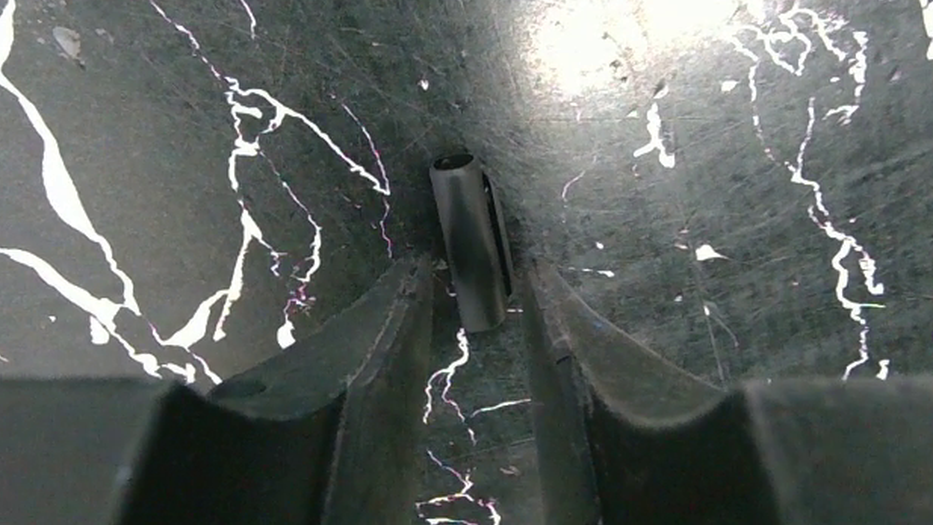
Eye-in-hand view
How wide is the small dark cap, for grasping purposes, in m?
About 0.014 metres, judging by the image.
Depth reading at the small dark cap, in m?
0.146 metres, roughly.
